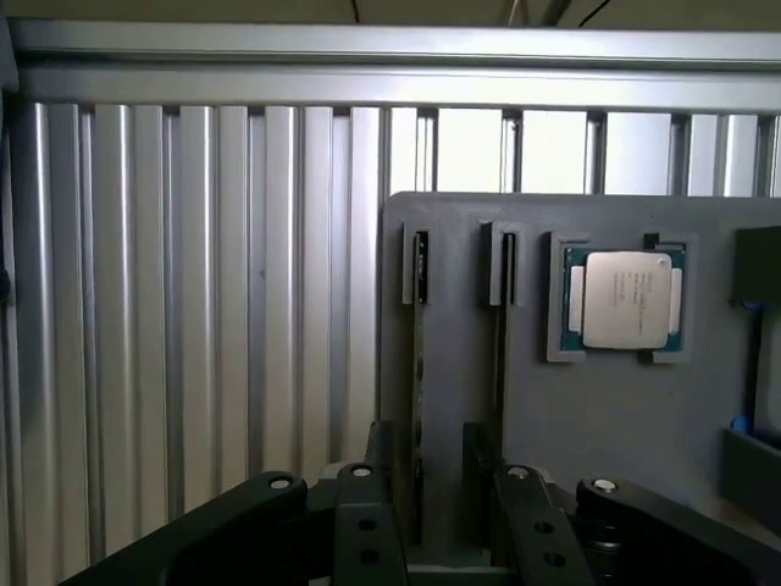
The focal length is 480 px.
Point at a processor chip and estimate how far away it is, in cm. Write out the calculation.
Pixel: (627, 287)
Edges: (627, 252), (627, 348)
Apparent span = 348 - 252 = 96 px
True span ≈ 4.2 cm
Distance = focal length × true span / apparent span = 480 × 4.2 / 96 = 21.0 cm
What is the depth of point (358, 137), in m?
0.227
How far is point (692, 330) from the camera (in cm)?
21.0
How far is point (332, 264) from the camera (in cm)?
23.2
